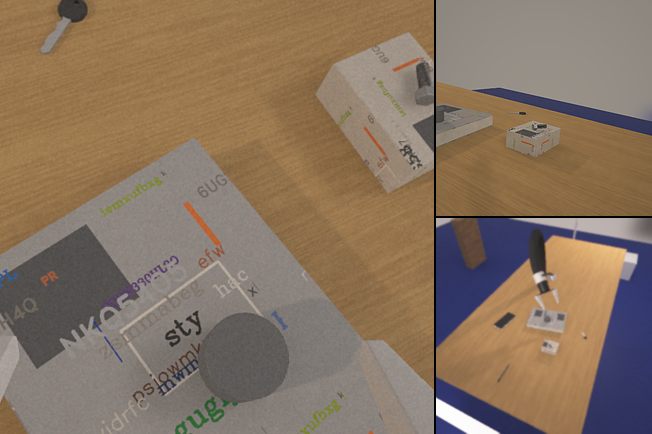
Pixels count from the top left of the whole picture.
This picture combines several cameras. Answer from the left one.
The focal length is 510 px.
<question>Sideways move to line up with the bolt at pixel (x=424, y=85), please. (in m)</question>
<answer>right by 0.148 m</answer>
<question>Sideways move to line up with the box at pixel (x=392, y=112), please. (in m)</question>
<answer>right by 0.128 m</answer>
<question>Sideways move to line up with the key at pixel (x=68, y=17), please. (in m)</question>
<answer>left by 0.086 m</answer>
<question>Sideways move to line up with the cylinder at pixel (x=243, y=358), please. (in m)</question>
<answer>right by 0.025 m</answer>
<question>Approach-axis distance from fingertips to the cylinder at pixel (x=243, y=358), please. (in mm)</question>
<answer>59 mm</answer>
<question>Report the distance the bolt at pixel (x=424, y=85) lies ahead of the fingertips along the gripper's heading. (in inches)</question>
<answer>7.9 in</answer>
